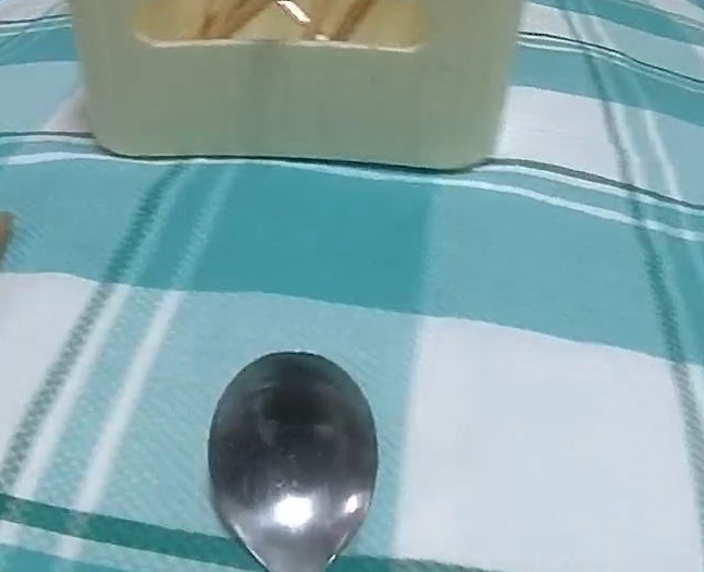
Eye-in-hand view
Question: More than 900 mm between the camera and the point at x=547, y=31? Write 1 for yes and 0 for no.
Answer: 0

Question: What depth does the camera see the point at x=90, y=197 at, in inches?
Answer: around 8.9 in

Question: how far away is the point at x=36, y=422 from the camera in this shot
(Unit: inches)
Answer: around 6.0 in

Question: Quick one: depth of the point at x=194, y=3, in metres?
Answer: around 0.205 m

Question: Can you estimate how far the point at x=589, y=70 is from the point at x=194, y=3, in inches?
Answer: around 9.1 in

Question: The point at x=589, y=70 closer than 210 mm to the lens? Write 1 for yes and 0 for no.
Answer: 0

